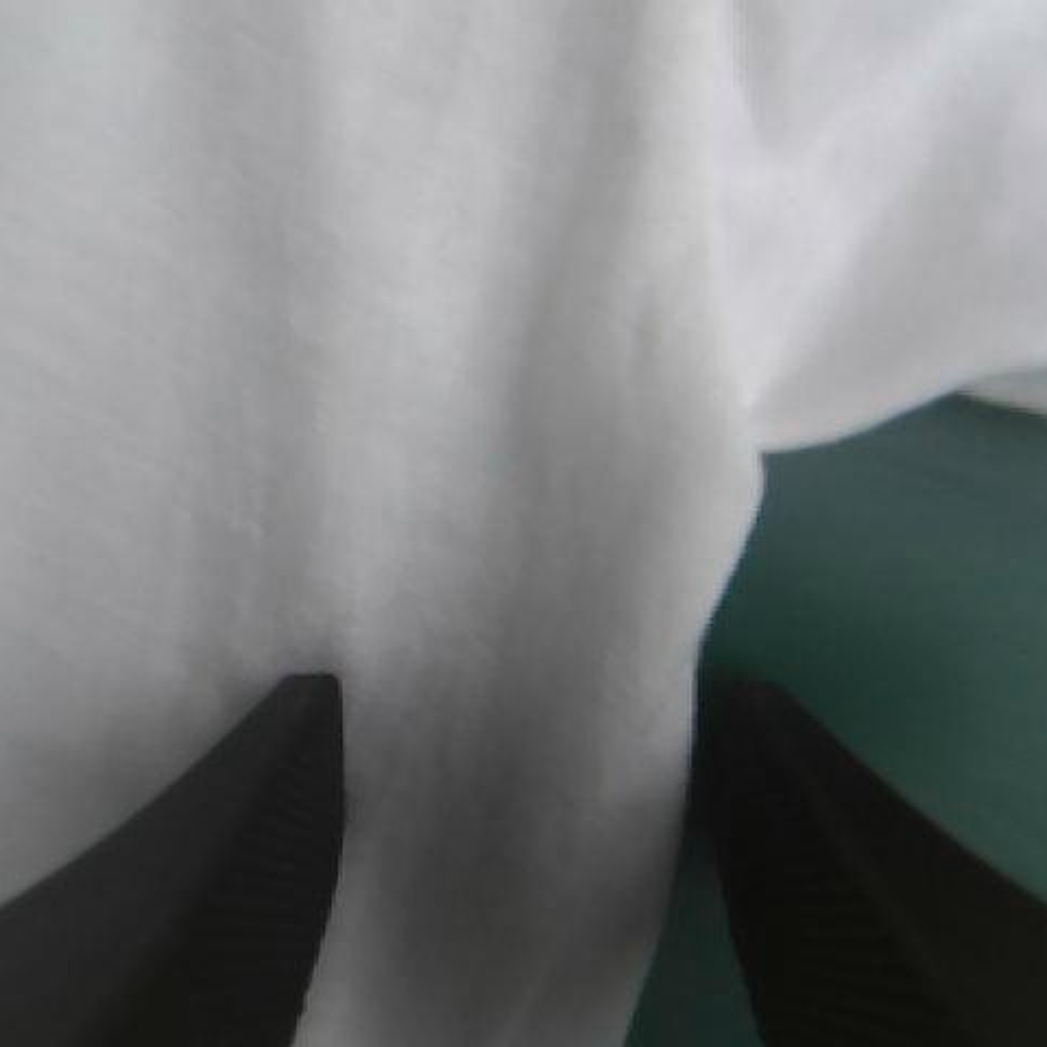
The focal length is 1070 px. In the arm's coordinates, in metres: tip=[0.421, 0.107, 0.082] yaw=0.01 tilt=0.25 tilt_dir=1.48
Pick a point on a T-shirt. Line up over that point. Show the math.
T-shirt: at (262, 328)
Going straight down, the gripper lands at: (530, 748)
Offset right in the image ≈ -0.030 m
Offset up in the image ≈ 0.047 m
Image right, in the arm's axes = (cos(yaw), sin(yaw)) = (cos(0.01), sin(0.01)) = (1.000, 0.010)
Image up, in the arm's axes = (-sin(yaw), cos(yaw)) = (-0.010, 1.000)
Move = offset right * image right + offset up * image up = -0.030 * (1.000, 0.010) + 0.047 * (-0.010, 1.000) = (-0.030, 0.047) m
Target = tip + move = (0.421, 0.107) + (-0.030, 0.047) = (0.391, 0.154) m
Distance to move = sqrt((-0.030)^2 + 0.047^2) = 0.056 m
Lined up before moving (within 0.02 m)? 0.056 >= 0.02, so no
